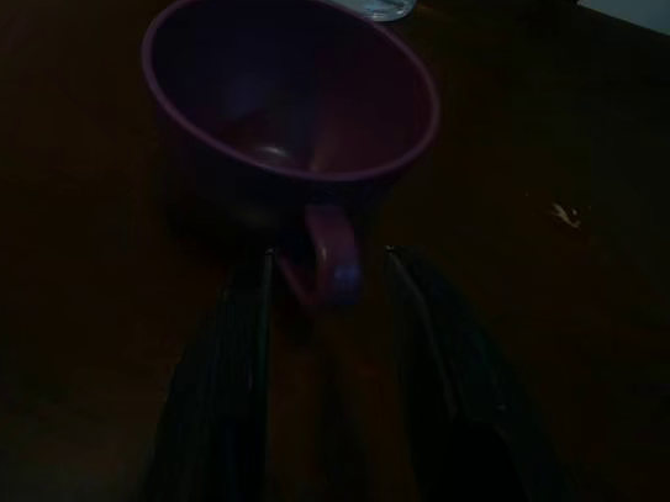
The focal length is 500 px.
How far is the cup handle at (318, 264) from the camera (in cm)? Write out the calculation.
Real size ≈ 2.7 cm
Endpoints: (309, 206), (326, 308)
Size in the image = √((326 - 309)² + (308 - 206)²) = 103 px
Distance = focal length × real size / size in the image = 500 × 2.7 / 103 = 13.1 cm
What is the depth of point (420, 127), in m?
0.165
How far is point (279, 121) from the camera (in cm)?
20.3
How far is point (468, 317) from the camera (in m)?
0.080
